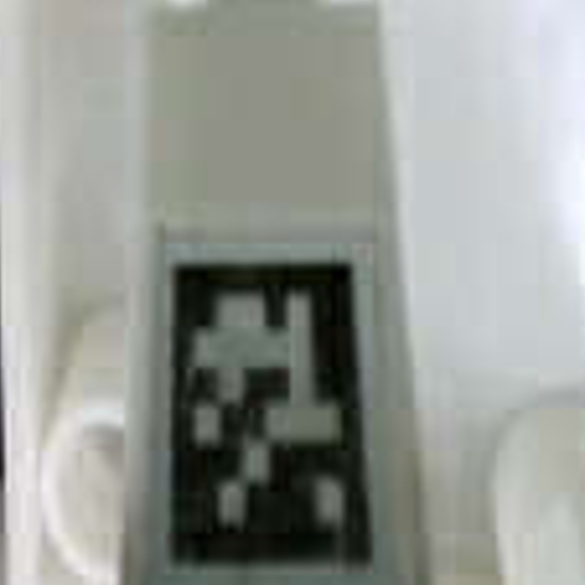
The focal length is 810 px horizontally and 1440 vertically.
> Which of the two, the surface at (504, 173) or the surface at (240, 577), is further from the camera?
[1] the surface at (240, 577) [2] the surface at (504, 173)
2
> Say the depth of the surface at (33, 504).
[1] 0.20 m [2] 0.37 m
1
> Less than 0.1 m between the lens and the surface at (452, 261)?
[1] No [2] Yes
1
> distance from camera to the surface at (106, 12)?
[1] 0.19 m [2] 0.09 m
1
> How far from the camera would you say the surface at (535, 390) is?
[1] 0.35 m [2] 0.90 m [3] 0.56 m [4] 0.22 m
4
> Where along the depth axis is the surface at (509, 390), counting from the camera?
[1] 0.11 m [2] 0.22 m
2
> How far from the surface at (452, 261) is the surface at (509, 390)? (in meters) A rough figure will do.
0.03 m
